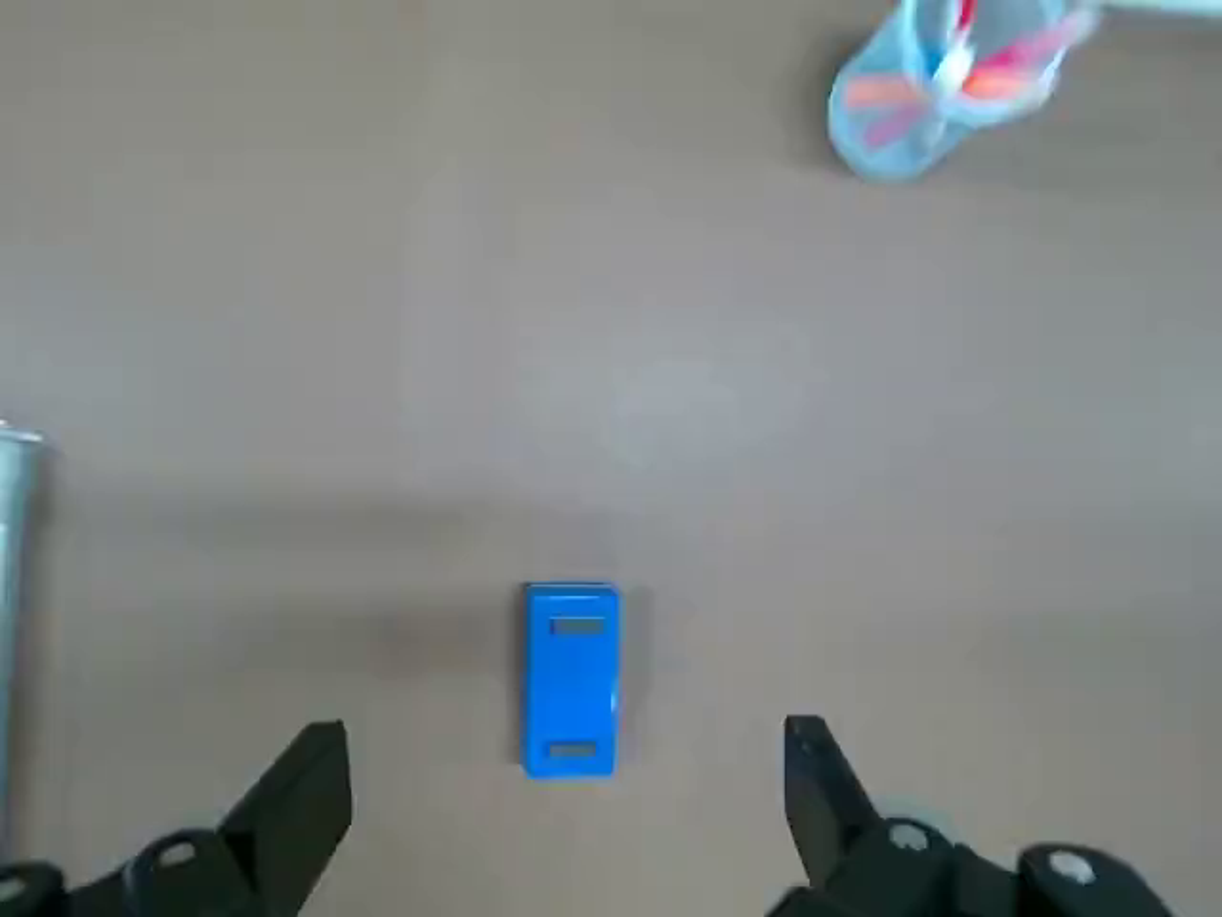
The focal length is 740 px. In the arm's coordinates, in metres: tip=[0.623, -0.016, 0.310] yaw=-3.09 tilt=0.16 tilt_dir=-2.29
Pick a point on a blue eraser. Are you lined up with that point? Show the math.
Blue eraser: at (569, 688)
Where the gripper would land: (547, 551)
Error right in the image ≈ 0.011 m
Error up in the image ≈ -0.076 m
Image right, in the arm's axes = (cos(yaw), sin(yaw)) = (cos(-3.09), sin(-3.09)) = (-0.999, -0.052)
Image up, in the arm's axes = (-sin(yaw), cos(yaw)) = (0.052, -0.999)
Move = error right · image right + error up · image up = 0.011 · (-0.999, -0.052) + (-0.076) · (0.052, -0.999) = (-0.015, 0.075) m
Target = tip + move = (0.623, -0.016) + (-0.015, 0.075) = (0.608, 0.059) m
Distance to move = √((-0.015)² + 0.075²) = 0.076 m
Lined up (within 0.02 m)? 0.076 ≥ 0.02, so no
